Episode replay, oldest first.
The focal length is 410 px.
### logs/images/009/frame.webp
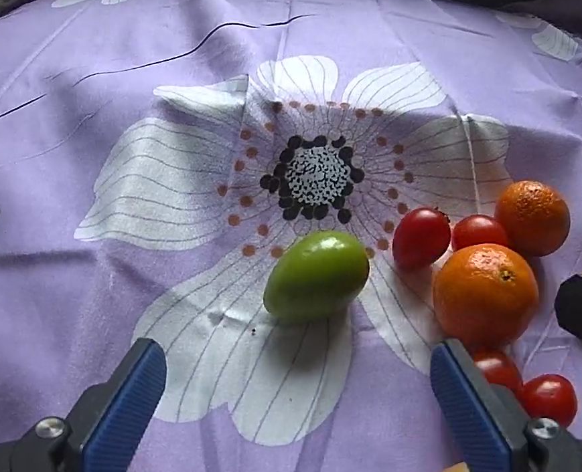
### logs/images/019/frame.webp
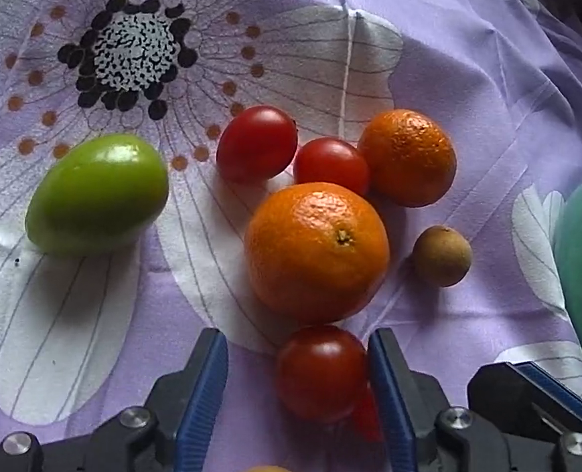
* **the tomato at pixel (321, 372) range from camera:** 11 cm.
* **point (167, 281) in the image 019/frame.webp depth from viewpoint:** 13 cm.
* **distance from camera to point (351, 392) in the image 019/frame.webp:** 11 cm.
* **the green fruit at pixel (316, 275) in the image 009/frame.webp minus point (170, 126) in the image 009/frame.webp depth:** -5 cm.
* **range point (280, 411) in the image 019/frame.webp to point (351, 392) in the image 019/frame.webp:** 3 cm.
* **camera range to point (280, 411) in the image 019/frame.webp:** 13 cm.
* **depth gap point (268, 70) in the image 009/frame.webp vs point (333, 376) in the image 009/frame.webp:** 9 cm.
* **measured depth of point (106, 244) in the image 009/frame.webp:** 16 cm.
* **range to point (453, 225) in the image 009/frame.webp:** 21 cm.
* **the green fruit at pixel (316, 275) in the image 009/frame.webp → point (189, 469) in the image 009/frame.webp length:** 9 cm.
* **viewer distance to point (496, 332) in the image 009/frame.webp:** 14 cm.
